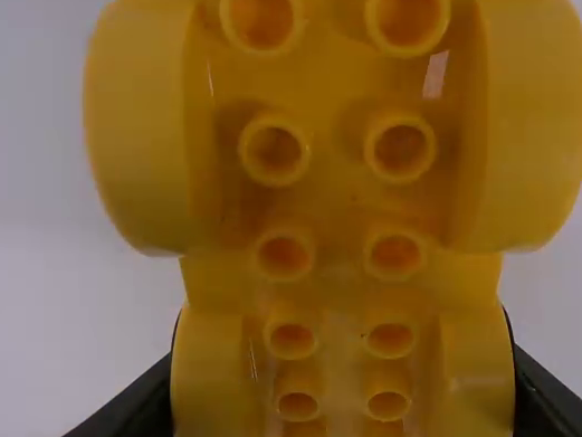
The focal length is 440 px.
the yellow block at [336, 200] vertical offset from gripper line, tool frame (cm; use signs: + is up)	4
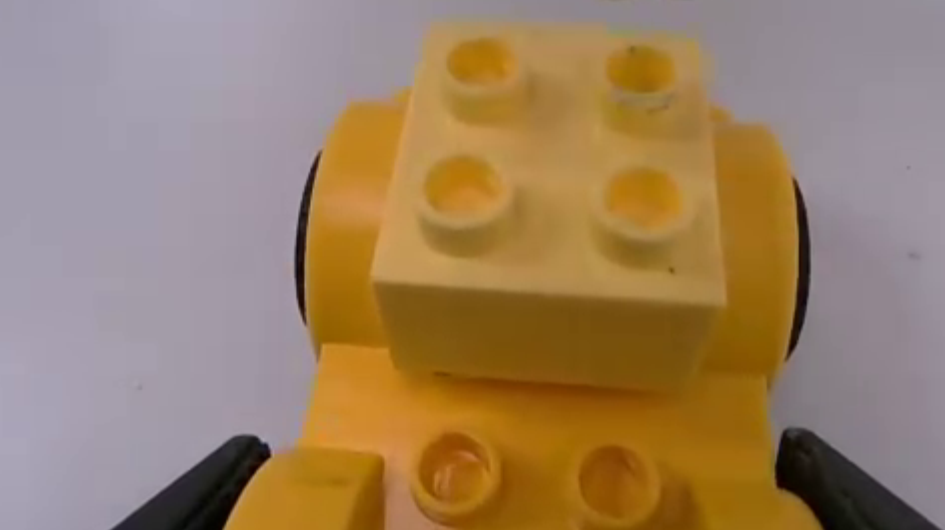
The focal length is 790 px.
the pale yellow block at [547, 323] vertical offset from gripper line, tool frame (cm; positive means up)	3
